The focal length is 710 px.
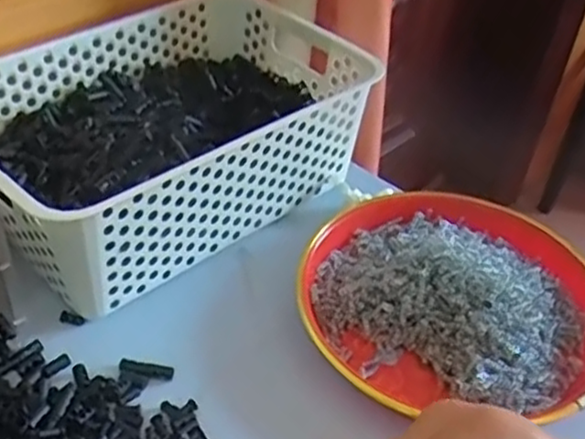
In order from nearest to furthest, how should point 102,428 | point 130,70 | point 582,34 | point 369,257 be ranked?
1. point 102,428
2. point 369,257
3. point 130,70
4. point 582,34

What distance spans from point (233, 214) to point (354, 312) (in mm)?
118

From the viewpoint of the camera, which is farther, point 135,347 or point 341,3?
point 341,3

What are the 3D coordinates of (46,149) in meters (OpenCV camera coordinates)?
(-0.183, -0.052, 0.525)

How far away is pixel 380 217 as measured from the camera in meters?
0.581

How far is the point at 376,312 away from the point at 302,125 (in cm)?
14.9

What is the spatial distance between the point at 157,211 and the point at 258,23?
272mm

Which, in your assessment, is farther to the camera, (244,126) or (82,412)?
(244,126)

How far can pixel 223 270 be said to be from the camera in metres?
0.543

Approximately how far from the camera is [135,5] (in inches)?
26.22

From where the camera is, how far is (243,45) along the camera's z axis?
0.686 meters

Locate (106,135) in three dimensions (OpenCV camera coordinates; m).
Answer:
(-0.135, -0.061, 0.514)

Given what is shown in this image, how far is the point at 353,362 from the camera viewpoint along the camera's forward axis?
1.599ft

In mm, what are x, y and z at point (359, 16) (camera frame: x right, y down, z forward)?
(63, -191, 676)

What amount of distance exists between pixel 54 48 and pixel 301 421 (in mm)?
358

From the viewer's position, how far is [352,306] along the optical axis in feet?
1.673

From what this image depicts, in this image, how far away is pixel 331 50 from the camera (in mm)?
609

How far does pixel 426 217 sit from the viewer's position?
0.592m

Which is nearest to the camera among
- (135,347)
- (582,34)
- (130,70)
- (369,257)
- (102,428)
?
(102,428)

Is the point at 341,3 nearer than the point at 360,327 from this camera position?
No

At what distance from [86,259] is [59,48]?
21.5 cm

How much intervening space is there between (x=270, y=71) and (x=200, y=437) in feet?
1.215

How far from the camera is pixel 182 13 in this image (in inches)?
25.69
